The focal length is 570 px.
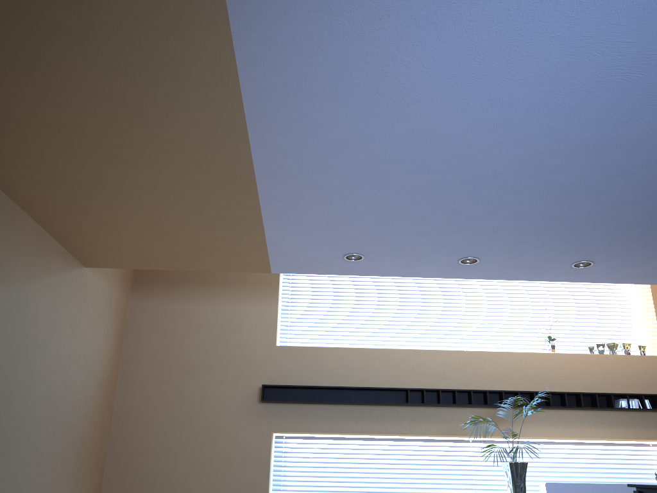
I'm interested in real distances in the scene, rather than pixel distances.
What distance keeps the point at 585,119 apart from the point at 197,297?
5.85 m

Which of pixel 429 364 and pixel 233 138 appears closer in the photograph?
pixel 233 138

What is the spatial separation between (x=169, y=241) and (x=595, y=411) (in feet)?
19.9

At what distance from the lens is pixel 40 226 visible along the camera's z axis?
5.30 m

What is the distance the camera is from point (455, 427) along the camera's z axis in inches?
298

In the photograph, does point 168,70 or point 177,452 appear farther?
point 177,452

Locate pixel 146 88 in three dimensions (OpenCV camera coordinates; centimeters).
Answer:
(-107, -101, 333)

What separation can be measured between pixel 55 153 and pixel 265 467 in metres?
4.86

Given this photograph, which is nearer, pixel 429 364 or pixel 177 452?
pixel 177 452

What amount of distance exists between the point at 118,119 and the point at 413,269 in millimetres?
3597

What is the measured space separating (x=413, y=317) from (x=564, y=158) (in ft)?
15.5

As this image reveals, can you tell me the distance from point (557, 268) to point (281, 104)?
398 centimetres

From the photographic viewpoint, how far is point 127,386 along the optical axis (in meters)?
7.60

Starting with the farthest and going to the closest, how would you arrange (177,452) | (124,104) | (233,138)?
1. (177,452)
2. (233,138)
3. (124,104)

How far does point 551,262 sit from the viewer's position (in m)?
5.95

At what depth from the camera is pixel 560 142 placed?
3.80 metres

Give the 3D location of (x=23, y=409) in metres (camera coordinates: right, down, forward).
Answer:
(-2.73, 1.32, 5.10)

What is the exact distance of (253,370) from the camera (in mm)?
7732

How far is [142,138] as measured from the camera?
12.6 feet

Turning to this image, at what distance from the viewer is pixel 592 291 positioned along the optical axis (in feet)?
28.6

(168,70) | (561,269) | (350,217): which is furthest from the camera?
(561,269)

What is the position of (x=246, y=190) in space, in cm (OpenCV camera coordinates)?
(-65, -57, 454)

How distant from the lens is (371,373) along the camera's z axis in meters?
7.78
